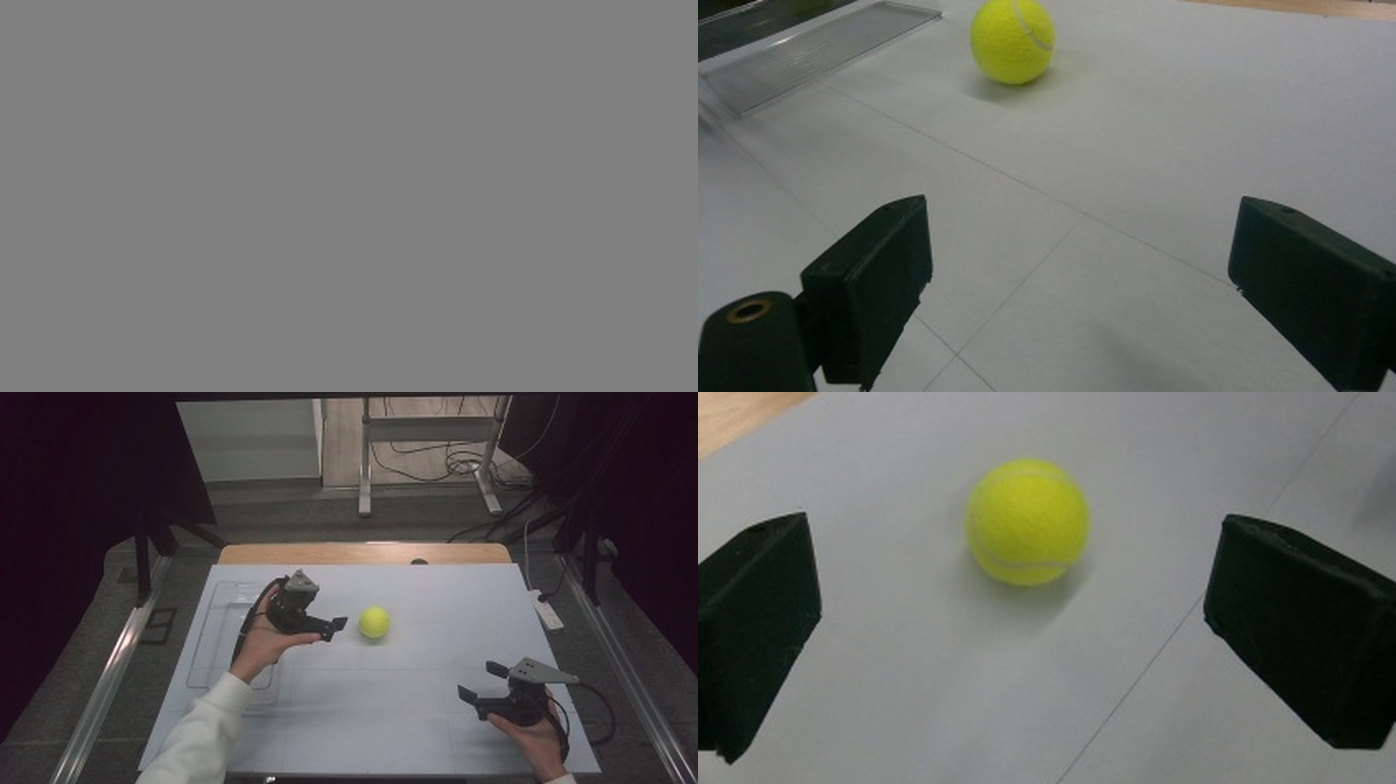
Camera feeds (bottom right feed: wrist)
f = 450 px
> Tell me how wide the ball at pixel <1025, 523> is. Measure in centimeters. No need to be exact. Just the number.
6
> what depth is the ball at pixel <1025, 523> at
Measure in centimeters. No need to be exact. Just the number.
21
